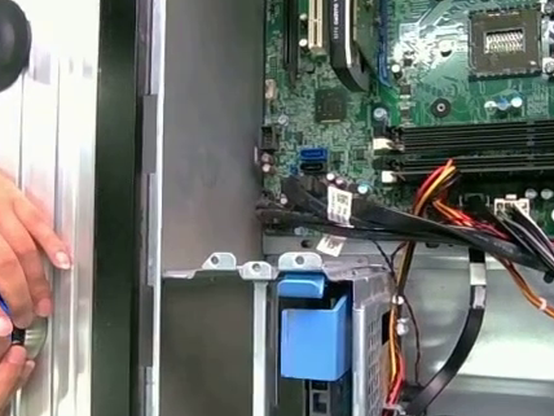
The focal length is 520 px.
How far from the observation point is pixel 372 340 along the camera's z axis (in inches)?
8.53

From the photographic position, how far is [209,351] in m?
0.286

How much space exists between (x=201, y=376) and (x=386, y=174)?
0.156 m

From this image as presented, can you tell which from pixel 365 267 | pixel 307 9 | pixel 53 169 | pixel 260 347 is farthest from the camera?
pixel 53 169

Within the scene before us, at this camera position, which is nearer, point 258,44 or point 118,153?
point 118,153

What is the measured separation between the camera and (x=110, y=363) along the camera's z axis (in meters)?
0.203

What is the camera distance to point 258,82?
1.183 feet

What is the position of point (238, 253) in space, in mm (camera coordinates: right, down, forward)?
(-23, 28, 322)

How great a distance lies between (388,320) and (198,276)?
0.105m

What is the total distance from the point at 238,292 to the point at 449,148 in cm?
15.9

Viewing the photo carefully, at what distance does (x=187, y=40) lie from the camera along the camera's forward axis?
270mm

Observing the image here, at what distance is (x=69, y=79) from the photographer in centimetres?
45.0

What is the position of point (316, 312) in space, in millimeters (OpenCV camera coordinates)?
(15, 40, 192)

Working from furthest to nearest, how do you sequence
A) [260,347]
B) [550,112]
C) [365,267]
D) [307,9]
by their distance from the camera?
[307,9] → [550,112] → [365,267] → [260,347]

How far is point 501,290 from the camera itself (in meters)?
0.310

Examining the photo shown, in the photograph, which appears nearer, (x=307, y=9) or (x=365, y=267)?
(x=365, y=267)

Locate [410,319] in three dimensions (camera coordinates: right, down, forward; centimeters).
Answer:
(8.7, 7.3, 32.7)

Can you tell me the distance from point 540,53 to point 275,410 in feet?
0.826

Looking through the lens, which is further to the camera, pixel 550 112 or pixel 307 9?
pixel 307 9

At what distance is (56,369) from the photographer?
435 mm

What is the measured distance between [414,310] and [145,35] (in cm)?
22.9

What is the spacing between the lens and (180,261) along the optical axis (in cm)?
25.6

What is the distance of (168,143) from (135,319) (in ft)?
0.304
